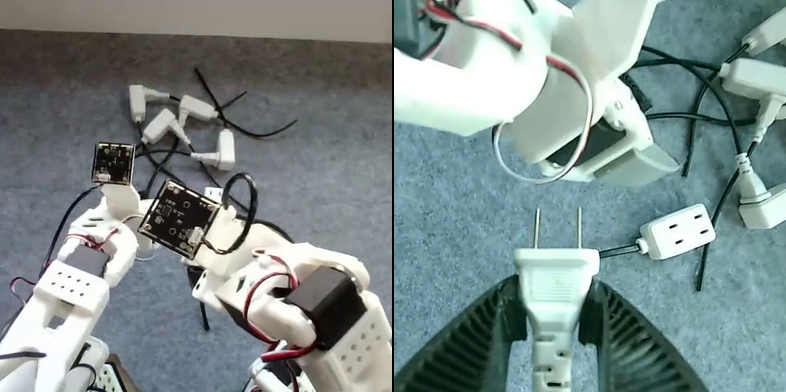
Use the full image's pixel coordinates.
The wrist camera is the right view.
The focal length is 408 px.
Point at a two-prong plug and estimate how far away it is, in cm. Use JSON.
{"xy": [554, 272], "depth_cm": 12.1}
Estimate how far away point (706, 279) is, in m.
0.31
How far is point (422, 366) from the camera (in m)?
0.09
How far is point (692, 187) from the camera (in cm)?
32.0
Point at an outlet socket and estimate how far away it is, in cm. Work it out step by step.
Pixel: (677, 231)
Edge pixels: (639, 247), (710, 221)
Span in the image = sqrt((710 - 639)^2 + (247 - 221)^2) = 76 px
True span ≈ 5.6 cm
Depth = focal length * true span / span in the image = 408 * 5.6 / 76 = 30.1 cm
